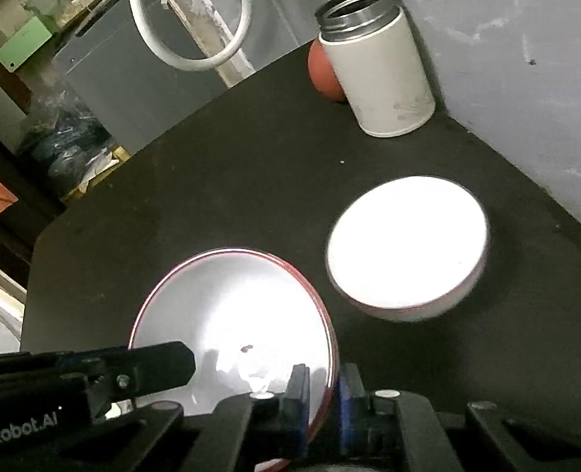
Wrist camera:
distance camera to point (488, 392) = 189 mm
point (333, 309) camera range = 266 mm
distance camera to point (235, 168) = 417 mm
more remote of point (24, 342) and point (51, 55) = point (51, 55)
